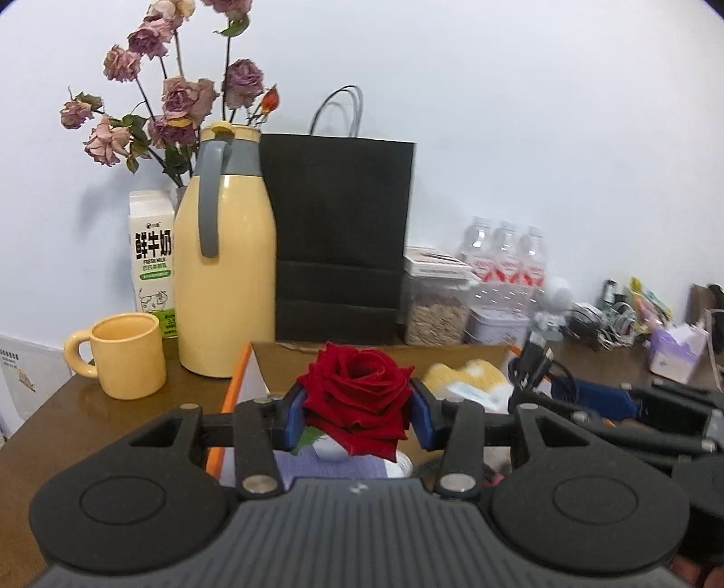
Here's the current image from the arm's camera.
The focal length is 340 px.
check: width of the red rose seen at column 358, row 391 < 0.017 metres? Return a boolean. false
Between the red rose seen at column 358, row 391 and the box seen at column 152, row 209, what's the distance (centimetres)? I get 46.0 centimetres.
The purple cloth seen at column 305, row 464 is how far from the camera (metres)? Close to 0.214 metres.
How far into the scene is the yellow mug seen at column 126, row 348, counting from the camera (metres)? The depth is 0.301 metres.
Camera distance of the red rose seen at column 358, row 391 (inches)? The camera is 4.9 inches from the red rose seen at column 358, row 391.
